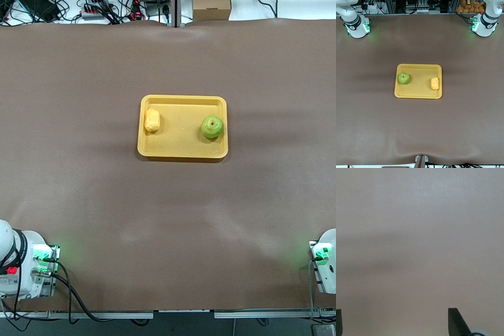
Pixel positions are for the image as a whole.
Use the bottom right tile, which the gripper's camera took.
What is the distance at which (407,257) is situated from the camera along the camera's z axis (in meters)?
0.646

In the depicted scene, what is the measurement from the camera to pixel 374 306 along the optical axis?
0.685 m

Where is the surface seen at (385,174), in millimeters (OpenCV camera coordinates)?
(-112, -255, 576)

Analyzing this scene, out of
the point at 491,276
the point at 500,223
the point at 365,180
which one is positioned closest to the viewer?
the point at 365,180

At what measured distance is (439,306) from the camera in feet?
2.297

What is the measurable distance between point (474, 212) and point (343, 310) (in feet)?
1.967

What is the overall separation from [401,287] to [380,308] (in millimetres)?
119

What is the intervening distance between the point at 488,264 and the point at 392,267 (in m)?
0.350

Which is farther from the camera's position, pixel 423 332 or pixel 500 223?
pixel 423 332

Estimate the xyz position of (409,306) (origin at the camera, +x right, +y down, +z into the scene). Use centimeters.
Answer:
(-4.1, 20.9, 69.3)

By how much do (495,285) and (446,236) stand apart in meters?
0.265

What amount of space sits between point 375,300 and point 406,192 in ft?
1.350

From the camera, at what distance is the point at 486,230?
0.642 m

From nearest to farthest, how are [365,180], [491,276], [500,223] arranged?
[365,180] → [500,223] → [491,276]

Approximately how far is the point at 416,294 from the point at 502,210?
42.5 cm

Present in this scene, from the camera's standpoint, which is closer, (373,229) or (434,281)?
(373,229)

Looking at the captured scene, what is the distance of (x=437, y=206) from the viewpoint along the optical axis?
0.611m

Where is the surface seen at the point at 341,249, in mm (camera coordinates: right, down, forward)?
(-280, -9, 624)

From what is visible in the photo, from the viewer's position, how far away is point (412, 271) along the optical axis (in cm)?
66.0

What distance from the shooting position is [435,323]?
71.7 centimetres

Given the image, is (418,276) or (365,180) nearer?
(365,180)

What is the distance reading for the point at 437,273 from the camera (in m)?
0.668

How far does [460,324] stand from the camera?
0.124 m
